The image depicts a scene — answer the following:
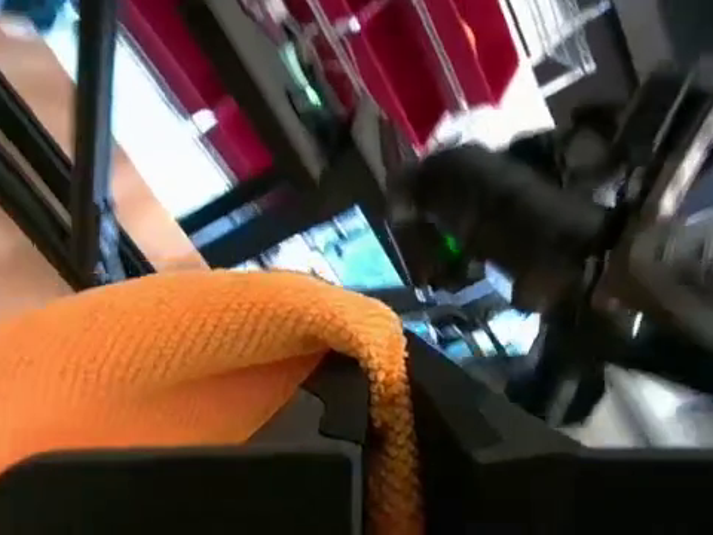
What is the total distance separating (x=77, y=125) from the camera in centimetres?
32.3

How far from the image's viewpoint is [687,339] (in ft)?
0.56

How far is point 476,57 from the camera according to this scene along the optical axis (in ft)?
7.54

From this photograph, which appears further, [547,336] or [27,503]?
[547,336]

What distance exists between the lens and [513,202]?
0.741 feet

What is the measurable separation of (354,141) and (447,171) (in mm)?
521

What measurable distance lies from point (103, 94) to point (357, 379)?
1.055 feet

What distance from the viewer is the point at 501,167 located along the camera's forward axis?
24.3 cm

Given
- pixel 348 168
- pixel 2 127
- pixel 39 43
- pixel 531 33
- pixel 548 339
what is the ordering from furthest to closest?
pixel 531 33
pixel 348 168
pixel 39 43
pixel 2 127
pixel 548 339

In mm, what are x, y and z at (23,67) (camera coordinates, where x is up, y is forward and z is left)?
(174, 408, 291)

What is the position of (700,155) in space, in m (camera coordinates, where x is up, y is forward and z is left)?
(0.042, 0.183, -0.129)

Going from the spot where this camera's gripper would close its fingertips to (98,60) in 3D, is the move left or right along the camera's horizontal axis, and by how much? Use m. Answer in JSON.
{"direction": "left", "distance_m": 0.176}

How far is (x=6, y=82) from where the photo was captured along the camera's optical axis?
37.5cm

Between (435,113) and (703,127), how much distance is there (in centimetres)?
239.3

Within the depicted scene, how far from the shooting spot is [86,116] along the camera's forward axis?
12.59 inches

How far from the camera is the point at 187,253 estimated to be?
0.53 meters

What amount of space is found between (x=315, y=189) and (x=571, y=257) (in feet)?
2.04

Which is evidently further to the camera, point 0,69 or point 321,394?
point 0,69

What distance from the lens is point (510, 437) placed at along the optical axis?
0.06 metres

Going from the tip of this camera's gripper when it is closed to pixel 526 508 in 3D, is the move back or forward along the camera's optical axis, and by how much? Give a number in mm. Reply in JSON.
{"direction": "back", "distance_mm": 66}

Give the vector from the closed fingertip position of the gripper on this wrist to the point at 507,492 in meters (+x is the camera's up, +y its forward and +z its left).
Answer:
(-0.003, -0.063, -0.007)

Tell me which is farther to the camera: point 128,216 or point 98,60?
point 128,216

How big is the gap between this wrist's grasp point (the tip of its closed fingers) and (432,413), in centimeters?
4.0

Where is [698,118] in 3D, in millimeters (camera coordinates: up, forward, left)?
(54, 177, -125)

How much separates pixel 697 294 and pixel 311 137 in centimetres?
68.3

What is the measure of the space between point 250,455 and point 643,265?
185 mm

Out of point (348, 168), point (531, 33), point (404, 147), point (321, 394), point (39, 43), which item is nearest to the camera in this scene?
point (321, 394)
